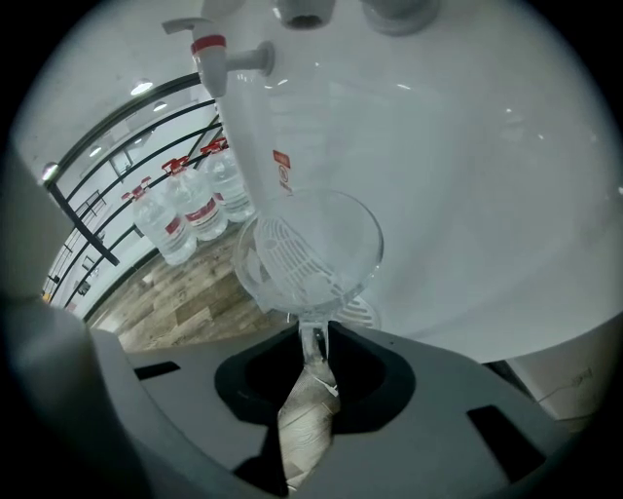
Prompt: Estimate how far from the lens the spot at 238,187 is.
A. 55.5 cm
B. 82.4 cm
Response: B. 82.4 cm

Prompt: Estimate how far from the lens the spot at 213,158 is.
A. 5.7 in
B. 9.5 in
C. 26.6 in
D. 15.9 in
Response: C. 26.6 in

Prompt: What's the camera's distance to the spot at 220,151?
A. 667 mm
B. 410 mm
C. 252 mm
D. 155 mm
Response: A. 667 mm

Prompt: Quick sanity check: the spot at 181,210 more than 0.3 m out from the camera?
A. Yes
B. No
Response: A. Yes

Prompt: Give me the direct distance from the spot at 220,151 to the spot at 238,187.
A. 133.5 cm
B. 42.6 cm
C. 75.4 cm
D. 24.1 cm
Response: D. 24.1 cm

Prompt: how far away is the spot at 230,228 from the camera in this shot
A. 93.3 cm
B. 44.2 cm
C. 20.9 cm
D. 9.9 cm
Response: A. 93.3 cm

